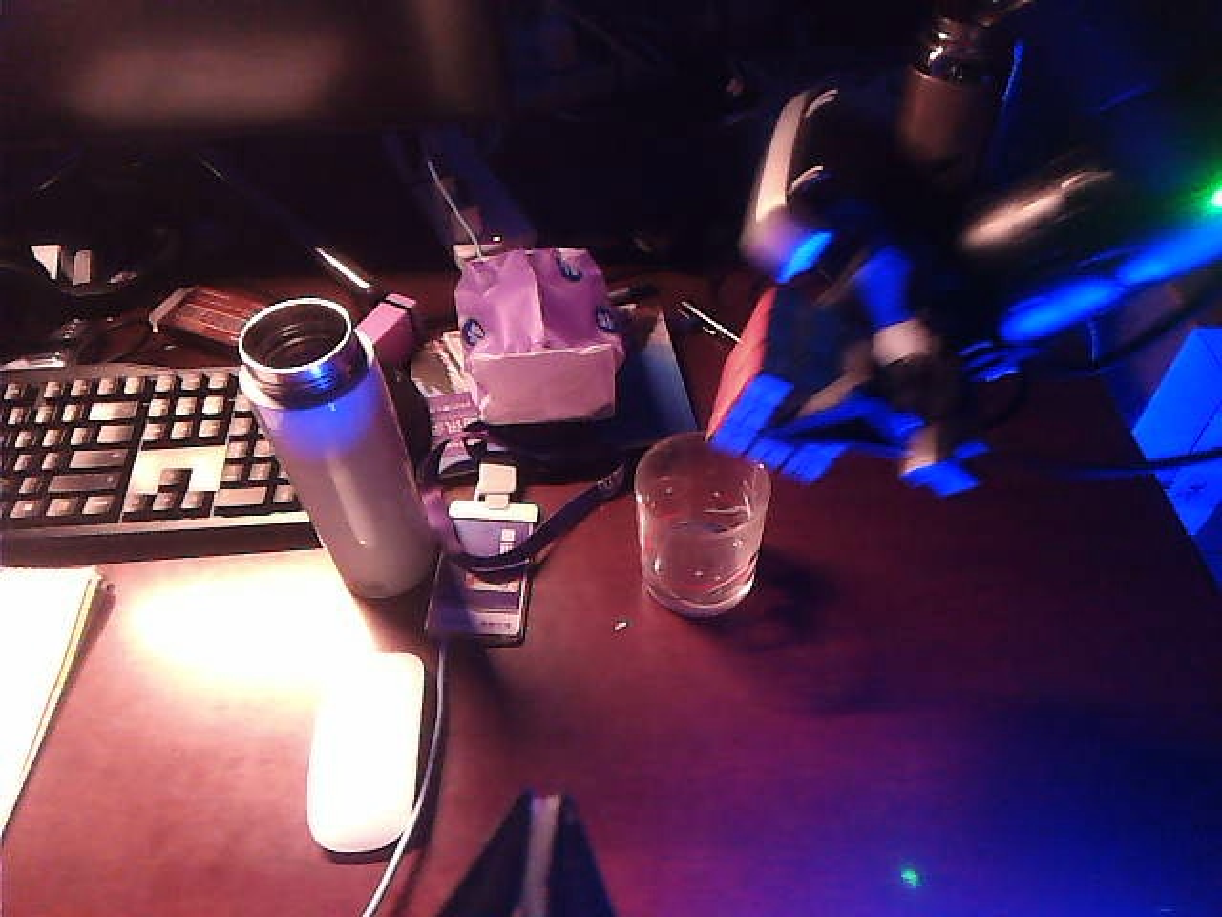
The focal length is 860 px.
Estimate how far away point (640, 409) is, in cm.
65.4
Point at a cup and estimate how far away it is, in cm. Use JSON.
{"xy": [701, 497], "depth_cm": 52.9}
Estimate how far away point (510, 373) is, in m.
0.587
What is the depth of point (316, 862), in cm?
45.7
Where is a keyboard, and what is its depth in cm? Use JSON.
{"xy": [128, 463], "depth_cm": 60.6}
